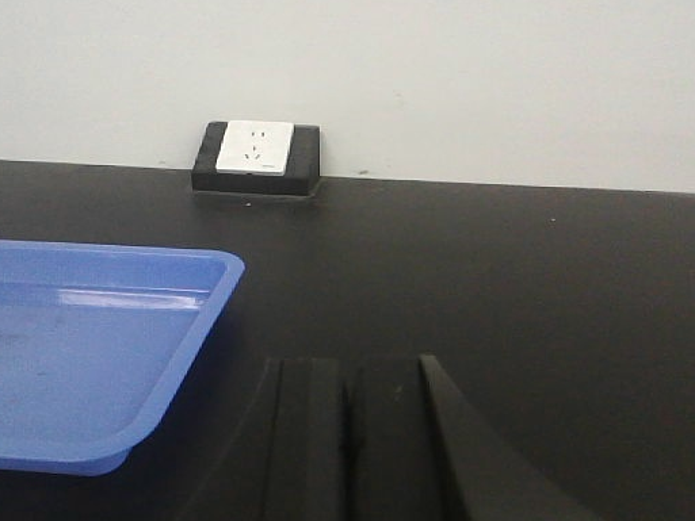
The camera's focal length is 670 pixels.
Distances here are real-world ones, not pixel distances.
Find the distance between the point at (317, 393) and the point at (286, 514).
I get 2.6 cm.

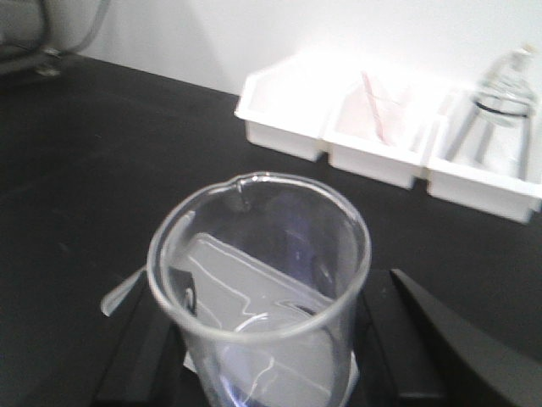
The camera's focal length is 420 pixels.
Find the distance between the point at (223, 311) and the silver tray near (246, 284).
I get 1.1 cm.

